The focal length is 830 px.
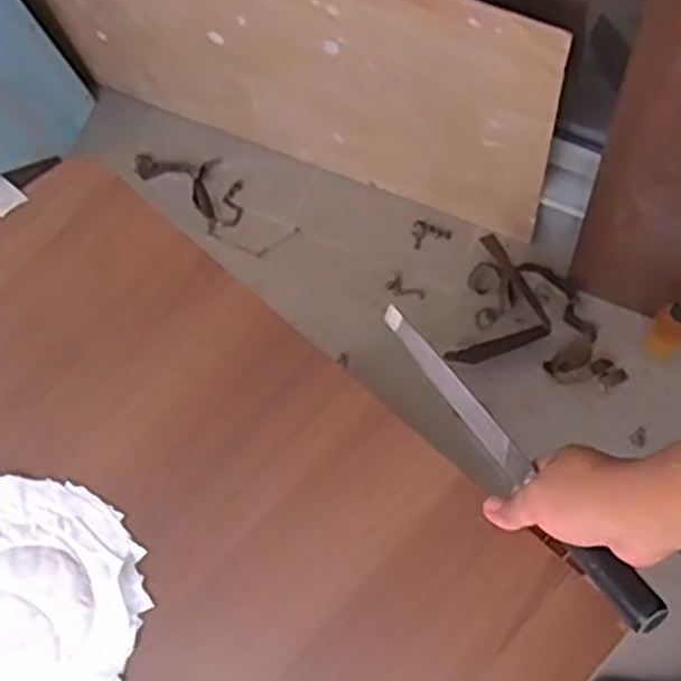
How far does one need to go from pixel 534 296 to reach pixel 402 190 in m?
0.269

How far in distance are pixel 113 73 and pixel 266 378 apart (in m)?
0.987

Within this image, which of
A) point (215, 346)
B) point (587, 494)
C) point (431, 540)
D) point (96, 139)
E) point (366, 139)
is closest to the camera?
point (587, 494)

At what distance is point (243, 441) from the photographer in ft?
2.007

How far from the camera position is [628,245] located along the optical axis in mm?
1149

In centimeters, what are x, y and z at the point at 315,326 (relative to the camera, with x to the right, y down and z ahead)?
(-3.7, -1.9, 135.6)

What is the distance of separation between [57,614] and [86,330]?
0.680 feet

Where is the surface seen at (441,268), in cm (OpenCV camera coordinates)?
(16.2, -11.2, 132.9)

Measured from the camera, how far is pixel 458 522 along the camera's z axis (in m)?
0.569

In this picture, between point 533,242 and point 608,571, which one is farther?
point 533,242

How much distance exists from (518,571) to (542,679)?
0.253ft

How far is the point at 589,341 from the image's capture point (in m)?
1.252

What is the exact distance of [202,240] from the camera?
1409 mm

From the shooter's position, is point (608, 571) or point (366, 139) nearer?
point (608, 571)

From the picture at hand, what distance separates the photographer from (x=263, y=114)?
4.480 ft

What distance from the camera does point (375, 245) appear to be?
1366mm

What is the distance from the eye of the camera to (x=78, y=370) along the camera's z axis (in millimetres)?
649

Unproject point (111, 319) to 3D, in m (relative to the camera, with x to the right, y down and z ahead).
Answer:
(-0.166, -0.012, 0.653)

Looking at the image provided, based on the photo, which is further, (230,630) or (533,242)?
(533,242)

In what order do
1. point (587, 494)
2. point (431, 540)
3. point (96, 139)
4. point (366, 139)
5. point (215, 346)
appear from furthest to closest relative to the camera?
point (96, 139) > point (366, 139) > point (215, 346) > point (431, 540) > point (587, 494)

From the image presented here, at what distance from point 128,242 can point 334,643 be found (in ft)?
1.110

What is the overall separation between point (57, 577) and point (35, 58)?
1001mm

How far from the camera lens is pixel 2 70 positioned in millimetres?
1320
